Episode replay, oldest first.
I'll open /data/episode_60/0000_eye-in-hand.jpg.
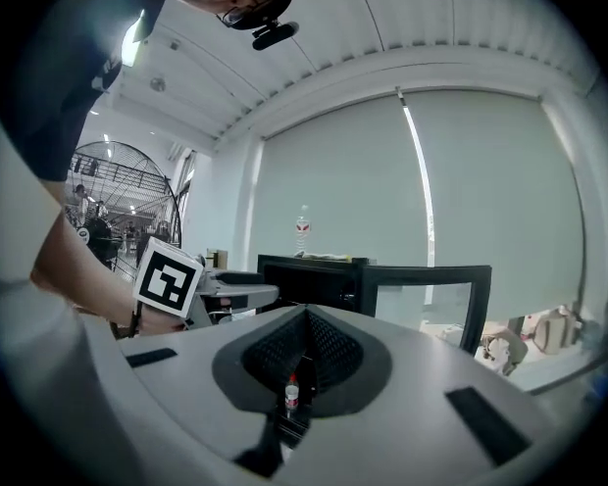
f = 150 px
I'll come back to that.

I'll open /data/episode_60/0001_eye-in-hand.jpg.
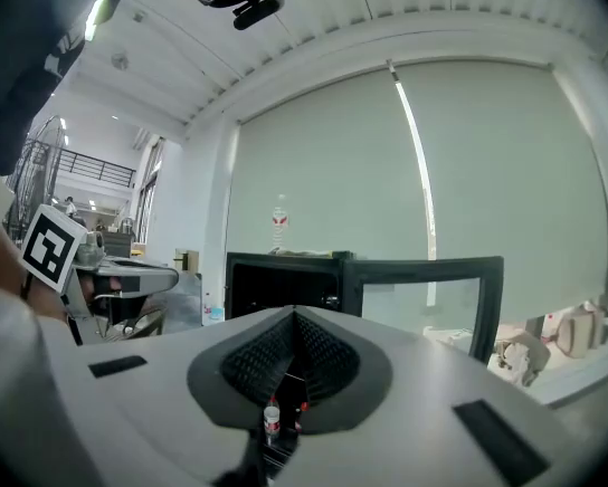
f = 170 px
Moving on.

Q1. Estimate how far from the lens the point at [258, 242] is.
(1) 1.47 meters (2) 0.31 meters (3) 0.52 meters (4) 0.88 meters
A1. 1

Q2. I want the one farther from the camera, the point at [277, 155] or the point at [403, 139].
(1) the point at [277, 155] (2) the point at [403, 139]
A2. 1

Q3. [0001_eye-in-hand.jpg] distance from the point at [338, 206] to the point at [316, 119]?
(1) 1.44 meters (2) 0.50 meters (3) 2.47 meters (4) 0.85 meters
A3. 4

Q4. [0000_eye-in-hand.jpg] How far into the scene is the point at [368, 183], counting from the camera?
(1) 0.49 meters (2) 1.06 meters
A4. 2

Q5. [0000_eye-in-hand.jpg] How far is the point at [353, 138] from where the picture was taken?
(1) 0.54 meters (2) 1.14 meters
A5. 2

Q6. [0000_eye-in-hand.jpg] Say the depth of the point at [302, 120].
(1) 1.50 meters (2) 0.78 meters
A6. 1

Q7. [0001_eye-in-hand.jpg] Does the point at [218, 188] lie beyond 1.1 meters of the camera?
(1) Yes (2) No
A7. 1

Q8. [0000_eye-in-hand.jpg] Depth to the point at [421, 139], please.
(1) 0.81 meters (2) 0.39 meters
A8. 1

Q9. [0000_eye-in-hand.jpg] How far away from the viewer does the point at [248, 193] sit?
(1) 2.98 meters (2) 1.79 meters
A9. 2

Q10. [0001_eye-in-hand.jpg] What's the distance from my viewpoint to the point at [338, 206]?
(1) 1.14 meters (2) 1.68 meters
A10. 1

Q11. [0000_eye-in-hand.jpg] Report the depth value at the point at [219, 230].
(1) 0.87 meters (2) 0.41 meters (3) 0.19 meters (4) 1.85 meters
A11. 4

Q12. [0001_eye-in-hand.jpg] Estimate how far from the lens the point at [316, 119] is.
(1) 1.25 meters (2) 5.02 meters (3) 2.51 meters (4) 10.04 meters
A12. 1

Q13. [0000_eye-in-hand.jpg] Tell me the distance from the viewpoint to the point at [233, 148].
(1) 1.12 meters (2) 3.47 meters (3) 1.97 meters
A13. 3

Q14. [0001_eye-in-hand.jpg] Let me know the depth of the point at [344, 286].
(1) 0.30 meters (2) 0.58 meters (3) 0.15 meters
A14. 1

